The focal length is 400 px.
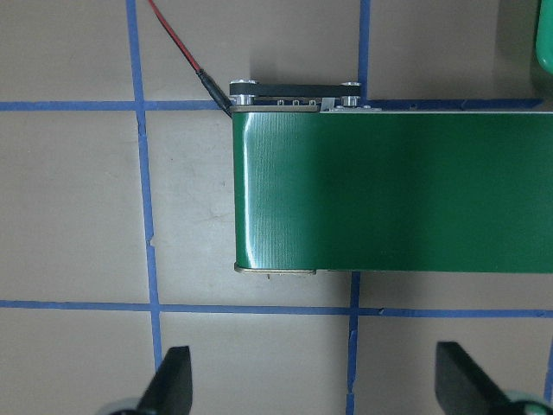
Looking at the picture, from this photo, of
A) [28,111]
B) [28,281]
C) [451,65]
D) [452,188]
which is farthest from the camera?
[28,281]

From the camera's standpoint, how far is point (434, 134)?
35.6cm

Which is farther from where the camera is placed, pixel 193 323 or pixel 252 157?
pixel 193 323

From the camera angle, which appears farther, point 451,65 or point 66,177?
point 66,177

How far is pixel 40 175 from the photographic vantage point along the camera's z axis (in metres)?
0.46

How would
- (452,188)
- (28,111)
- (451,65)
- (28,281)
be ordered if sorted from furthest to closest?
(28,281)
(28,111)
(451,65)
(452,188)

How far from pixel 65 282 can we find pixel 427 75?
0.47 metres

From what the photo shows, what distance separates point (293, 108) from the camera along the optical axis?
1.172 feet

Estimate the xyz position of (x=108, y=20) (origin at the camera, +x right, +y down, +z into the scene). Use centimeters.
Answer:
(-17.6, -19.6, 41.4)

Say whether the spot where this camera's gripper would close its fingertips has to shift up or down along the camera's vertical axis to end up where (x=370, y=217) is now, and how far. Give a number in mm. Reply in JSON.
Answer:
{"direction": "up", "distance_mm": 50}

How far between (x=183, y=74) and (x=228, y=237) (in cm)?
18.4

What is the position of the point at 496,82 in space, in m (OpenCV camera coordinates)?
(0.223, -0.130, 0.410)

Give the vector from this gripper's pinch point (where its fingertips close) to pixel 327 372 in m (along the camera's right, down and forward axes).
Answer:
(0.047, 0.144, 0.335)

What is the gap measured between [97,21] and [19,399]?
0.48 m

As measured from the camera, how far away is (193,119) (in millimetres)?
433

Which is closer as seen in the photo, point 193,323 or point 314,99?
point 314,99

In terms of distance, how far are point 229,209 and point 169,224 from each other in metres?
0.07

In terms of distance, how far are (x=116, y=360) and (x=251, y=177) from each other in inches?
12.38

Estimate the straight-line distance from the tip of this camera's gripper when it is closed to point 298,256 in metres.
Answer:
0.23

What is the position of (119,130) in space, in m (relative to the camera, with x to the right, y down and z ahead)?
(-0.175, -0.086, 0.439)

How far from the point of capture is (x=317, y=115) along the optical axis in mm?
357

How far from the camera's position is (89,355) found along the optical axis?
0.51m

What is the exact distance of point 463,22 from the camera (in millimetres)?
399

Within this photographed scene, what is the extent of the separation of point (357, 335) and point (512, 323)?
7.17 inches

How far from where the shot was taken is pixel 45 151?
17.65 inches

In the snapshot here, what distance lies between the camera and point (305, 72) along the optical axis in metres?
0.42

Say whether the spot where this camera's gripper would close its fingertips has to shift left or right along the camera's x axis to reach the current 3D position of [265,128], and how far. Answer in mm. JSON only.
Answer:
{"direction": "left", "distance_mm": 24}
